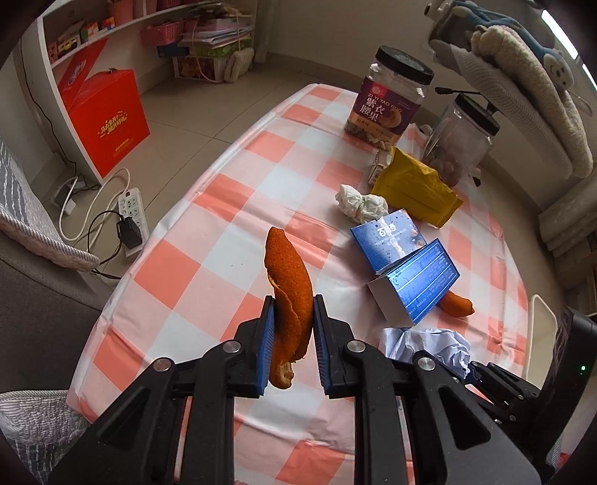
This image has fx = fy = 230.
Q1. Find the depth of the orange-and-white checked tablecloth seen at (231, 209).
A) 26 centimetres
B) 41 centimetres
A1. A

Q2. I'd like the distance from the camera to pixel (318, 226).
A) 50 centimetres
B) 26 centimetres
C) 14 centimetres
D) 7 centimetres
A2. B

Q3. Depth reading at pixel (236, 280)?
A) 22 centimetres
B) 11 centimetres
A3. A

Q4. Pixel (221, 240) — depth?
A) 48 centimetres
B) 24 centimetres
A4. B

Q5. How far off is pixel (346, 289) from whoever took this picture?
A) 8 centimetres
B) 4 centimetres
C) 24 centimetres
D) 14 centimetres
A5. C

Q6. Let me know the depth of pixel (223, 297).
A) 14 centimetres
B) 21 centimetres
A6. B

